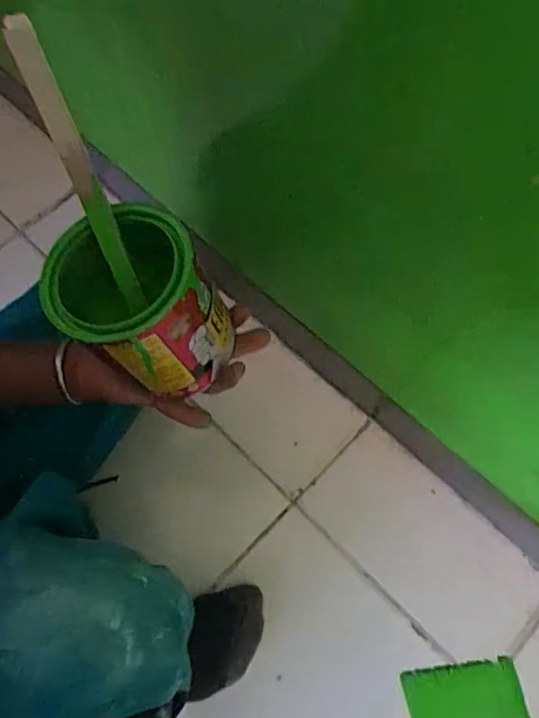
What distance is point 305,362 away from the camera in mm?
805

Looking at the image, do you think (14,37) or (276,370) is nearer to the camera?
(14,37)

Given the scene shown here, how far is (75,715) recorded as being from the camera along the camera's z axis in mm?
237

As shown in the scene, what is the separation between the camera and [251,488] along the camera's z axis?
0.98 m

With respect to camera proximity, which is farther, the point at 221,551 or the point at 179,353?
the point at 221,551

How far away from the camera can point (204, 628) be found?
25.42 inches

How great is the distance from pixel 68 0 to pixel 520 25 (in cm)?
53.5

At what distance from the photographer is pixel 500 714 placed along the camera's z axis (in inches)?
14.26

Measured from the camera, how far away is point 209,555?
96.2 cm

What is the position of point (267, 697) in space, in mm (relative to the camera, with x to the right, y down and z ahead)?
(-3, 394, 649)

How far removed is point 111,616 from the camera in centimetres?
25.7

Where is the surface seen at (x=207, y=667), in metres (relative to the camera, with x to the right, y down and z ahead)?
(-0.070, 0.347, 0.627)

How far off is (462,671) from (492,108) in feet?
1.81

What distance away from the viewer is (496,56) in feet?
1.80

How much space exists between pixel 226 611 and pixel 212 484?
0.35 metres

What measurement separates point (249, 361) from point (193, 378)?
364 mm

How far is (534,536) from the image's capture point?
27.03 inches

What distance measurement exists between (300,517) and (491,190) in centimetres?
47.4

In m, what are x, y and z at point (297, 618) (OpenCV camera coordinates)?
(0.034, 0.319, 0.685)

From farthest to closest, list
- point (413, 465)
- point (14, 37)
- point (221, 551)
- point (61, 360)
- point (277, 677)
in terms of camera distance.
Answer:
point (221, 551) → point (413, 465) → point (277, 677) → point (61, 360) → point (14, 37)

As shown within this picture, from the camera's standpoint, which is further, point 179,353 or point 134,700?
point 179,353

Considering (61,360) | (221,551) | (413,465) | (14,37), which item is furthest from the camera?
(221,551)

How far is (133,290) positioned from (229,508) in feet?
2.09
